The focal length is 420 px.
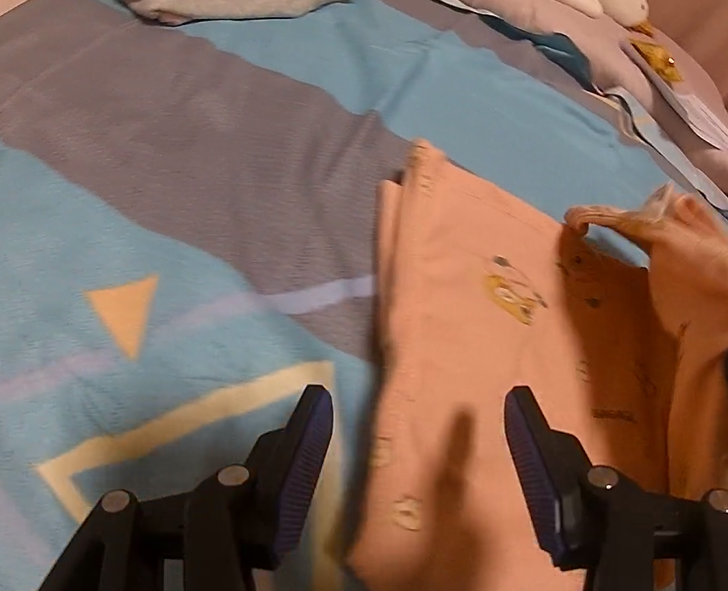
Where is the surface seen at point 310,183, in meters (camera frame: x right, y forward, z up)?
(-0.030, 0.222, 0.060)

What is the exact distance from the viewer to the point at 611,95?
0.471m

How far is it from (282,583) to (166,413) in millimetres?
71

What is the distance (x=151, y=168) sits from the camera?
19.1cm

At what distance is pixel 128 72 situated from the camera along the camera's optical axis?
0.739 feet

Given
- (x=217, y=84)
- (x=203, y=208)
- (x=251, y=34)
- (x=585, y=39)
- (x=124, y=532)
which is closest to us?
(x=124, y=532)

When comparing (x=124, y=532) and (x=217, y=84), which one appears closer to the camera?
(x=124, y=532)

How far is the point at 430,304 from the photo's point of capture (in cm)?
17.6

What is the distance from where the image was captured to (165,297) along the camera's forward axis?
0.520 feet

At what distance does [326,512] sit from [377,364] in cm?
6.8

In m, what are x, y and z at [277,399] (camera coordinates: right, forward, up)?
(-0.033, 0.151, -0.038)

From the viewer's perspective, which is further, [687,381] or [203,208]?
[203,208]

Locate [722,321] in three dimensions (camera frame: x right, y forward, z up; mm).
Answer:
(149, 128, -12)

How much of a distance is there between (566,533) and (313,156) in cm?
22.3

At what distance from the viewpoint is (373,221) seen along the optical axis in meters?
0.224

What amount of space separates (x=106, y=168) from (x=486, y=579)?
0.249 metres

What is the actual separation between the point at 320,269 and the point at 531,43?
497 millimetres

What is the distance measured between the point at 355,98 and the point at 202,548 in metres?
0.288

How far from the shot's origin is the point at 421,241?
20.4cm

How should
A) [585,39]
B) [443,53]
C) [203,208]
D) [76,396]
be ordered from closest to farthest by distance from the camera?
1. [76,396]
2. [203,208]
3. [443,53]
4. [585,39]

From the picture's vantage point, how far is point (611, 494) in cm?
6.4

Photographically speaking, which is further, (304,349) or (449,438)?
(304,349)

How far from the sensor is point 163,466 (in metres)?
0.126
